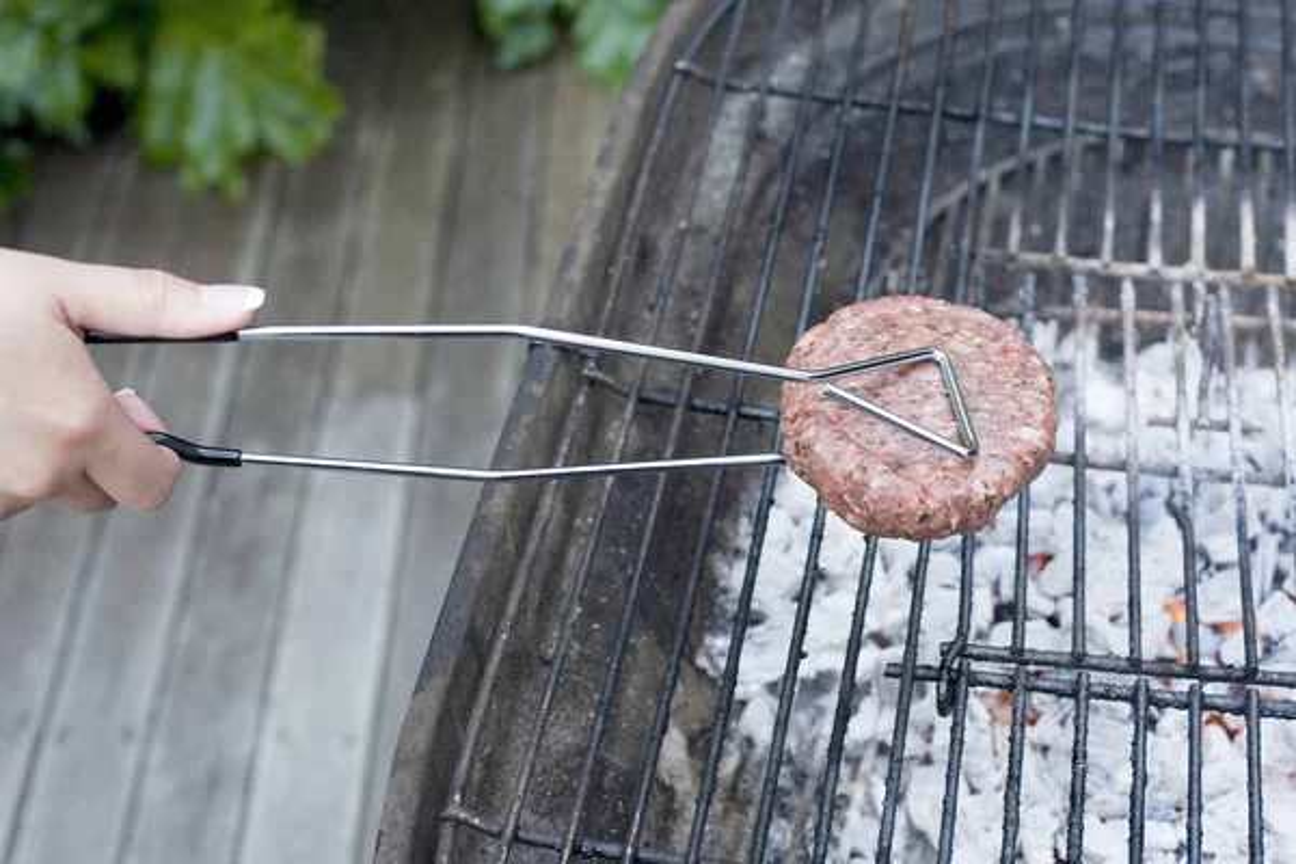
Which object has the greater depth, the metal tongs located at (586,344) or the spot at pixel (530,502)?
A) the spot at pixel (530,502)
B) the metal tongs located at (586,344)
A) the spot at pixel (530,502)
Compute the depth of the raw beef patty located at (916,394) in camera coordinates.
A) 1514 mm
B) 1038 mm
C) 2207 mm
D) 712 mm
D) 712 mm
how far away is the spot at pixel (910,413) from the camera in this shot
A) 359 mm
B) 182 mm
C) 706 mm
C) 706 mm
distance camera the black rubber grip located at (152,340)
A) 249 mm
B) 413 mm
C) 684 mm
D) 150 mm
C) 684 mm
